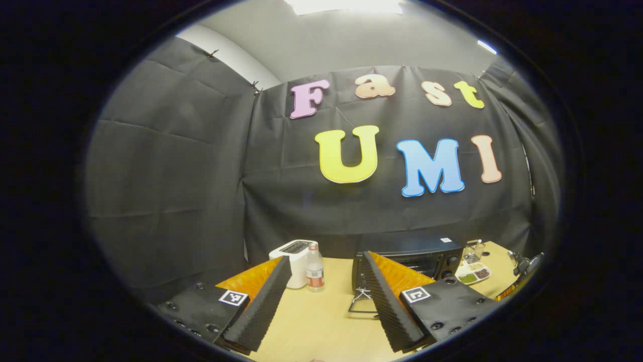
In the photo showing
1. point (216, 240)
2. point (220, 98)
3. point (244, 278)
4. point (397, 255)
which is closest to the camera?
point (244, 278)

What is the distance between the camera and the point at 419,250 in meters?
0.383

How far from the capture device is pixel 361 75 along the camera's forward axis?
0.877 meters

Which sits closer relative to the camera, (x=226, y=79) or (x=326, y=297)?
(x=326, y=297)

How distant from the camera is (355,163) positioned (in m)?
0.814

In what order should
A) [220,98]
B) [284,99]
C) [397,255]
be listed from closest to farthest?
[397,255] < [220,98] < [284,99]

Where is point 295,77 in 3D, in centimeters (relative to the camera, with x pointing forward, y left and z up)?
(214.6, 44.3, 208.3)

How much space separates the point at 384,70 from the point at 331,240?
1.352 metres

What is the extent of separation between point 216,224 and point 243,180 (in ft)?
1.229

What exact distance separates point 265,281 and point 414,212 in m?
0.783

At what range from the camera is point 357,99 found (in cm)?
86.0

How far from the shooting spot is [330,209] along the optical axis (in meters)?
0.831

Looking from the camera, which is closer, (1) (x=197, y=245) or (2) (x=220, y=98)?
(1) (x=197, y=245)

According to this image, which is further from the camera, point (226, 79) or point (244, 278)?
point (226, 79)

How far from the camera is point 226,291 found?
64 mm

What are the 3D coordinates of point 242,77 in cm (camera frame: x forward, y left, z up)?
(99.8, 71.0, 109.3)

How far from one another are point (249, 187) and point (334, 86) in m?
0.965

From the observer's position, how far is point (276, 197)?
92.0cm

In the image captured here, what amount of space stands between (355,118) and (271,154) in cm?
56.9

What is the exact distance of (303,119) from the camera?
95.5 cm

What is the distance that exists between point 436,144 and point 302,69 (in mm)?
2451

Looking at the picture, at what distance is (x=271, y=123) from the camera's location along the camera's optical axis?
40.26 inches

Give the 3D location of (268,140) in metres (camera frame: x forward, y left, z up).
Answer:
(0.991, 0.352, 0.332)
